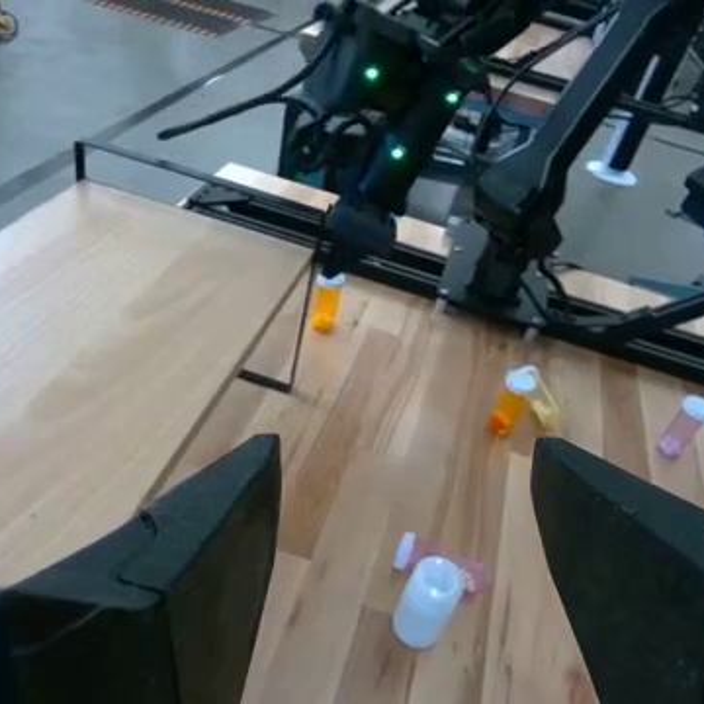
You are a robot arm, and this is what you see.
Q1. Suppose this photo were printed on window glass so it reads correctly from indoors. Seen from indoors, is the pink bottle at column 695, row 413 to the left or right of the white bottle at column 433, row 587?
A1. right

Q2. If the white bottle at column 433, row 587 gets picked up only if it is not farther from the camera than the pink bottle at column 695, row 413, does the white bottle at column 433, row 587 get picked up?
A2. yes

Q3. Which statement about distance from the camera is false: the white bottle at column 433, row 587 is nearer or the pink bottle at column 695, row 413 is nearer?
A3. the pink bottle is nearer

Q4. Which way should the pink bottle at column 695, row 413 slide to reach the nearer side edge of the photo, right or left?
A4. right

